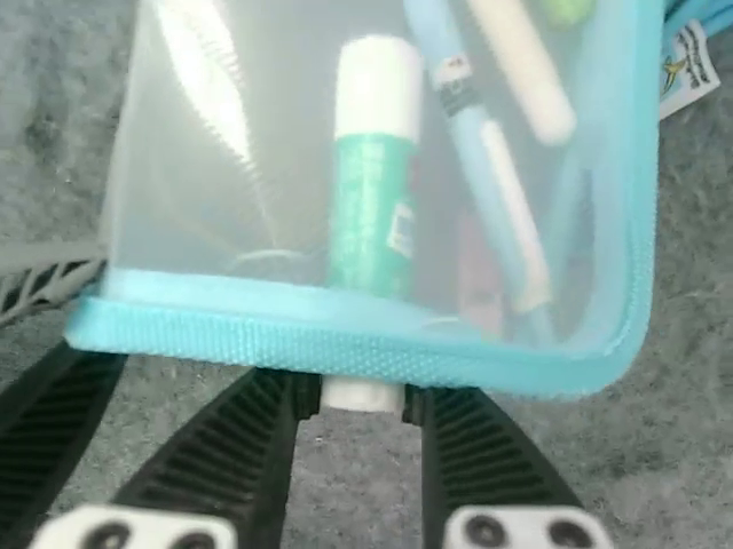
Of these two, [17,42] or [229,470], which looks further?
[17,42]

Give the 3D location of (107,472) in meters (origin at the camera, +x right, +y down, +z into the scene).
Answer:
(-0.132, 0.097, 0.253)

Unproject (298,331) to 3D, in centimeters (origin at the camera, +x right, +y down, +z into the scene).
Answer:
(-1.9, 1.3, 12.3)

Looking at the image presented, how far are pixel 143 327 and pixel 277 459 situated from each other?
0.04 m

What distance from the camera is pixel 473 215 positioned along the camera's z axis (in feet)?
0.50

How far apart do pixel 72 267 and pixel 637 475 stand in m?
0.26

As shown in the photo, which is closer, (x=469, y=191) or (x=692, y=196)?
(x=469, y=191)

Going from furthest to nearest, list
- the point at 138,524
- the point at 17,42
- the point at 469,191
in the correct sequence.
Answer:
1. the point at 17,42
2. the point at 469,191
3. the point at 138,524

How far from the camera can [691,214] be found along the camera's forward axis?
209 mm

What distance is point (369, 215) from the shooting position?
14.4cm

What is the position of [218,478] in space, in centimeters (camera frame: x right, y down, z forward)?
(-2.8, 3.6, 9.2)

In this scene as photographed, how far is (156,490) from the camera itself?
0.283ft

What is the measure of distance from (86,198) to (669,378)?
0.850ft

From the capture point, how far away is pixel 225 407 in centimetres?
11.3

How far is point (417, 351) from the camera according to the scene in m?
0.12

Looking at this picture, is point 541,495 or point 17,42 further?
point 17,42

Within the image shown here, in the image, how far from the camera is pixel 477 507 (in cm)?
8.7

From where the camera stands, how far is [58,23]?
0.18 metres

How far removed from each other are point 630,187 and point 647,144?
14 mm

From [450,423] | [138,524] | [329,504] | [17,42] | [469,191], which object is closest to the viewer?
[138,524]

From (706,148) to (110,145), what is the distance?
0.23 meters

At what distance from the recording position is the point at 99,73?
18.7cm

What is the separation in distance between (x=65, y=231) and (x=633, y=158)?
0.679 feet
